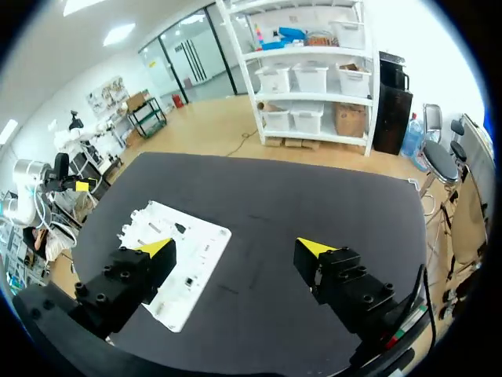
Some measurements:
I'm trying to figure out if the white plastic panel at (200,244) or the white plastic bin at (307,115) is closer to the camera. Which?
white plastic panel
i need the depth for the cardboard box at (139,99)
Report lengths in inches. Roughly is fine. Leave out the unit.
90
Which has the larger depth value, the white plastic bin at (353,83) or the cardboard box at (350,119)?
cardboard box
